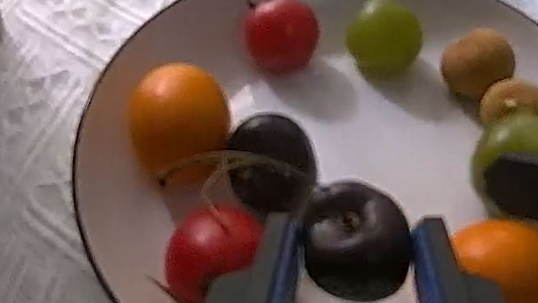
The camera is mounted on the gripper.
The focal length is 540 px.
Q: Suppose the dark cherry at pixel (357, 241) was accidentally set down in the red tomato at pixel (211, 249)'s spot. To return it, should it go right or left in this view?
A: right
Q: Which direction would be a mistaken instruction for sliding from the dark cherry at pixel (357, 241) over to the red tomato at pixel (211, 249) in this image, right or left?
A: right
